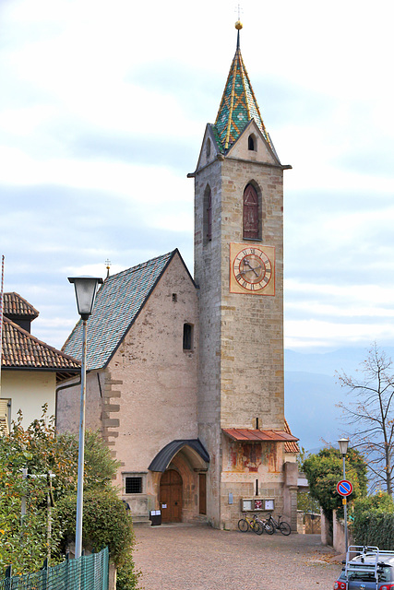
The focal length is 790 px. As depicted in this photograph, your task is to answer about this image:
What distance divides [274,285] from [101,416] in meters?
10.5

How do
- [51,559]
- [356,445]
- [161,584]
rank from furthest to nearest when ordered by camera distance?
[356,445] > [161,584] > [51,559]

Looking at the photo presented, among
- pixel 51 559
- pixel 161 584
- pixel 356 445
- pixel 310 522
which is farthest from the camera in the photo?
pixel 310 522

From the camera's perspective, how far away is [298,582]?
2327 cm

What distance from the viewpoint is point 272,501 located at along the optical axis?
1447 inches

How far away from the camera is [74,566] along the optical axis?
472 inches

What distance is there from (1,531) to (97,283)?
481 cm

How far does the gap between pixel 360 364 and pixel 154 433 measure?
415 inches

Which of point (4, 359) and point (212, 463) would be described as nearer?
point (4, 359)

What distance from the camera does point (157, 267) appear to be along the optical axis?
133ft

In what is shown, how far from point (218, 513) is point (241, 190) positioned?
1538cm

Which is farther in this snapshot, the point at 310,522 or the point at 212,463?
the point at 310,522

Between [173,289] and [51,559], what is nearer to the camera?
[51,559]

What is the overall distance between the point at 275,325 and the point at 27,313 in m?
14.3

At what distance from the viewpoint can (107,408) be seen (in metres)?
36.8

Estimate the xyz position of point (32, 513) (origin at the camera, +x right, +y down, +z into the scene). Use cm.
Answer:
(-269, 359, 1287)

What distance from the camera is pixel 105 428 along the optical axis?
36.7m

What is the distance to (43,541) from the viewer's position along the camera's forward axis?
13.1 meters

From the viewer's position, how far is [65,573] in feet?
37.1

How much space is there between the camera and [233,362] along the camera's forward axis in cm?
3719

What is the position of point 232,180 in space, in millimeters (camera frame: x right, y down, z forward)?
(1717, -5624, 38469)

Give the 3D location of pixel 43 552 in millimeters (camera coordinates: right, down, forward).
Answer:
(-2747, 4626, 14094)

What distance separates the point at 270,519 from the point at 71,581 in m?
25.0
